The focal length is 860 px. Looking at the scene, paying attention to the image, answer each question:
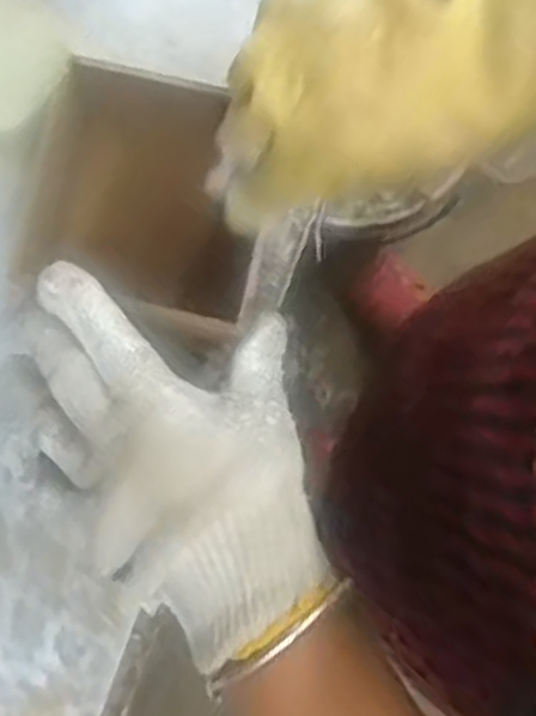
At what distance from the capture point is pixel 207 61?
1.623 feet

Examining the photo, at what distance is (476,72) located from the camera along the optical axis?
0.305 metres

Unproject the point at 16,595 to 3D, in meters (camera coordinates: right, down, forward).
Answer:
(-0.138, 0.125, 0.492)

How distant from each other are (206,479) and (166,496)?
0.017 m

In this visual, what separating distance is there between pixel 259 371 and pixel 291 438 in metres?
0.034

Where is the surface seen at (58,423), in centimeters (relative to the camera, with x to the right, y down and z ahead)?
(-9.2, 2.7, 38.1)

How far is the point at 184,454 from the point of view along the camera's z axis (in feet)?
1.160

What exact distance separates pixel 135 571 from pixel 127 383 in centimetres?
7.2

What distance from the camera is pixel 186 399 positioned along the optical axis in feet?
1.187

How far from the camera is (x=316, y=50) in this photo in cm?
31.3

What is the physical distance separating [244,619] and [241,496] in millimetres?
42

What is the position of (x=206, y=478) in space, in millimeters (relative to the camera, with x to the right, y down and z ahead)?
(-25, 45, 353)

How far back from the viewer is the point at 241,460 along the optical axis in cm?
35.7

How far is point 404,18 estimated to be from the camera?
307mm

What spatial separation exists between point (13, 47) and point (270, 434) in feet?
0.829

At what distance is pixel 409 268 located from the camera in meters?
1.170

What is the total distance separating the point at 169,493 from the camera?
353 millimetres

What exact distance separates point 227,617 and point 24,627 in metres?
0.190
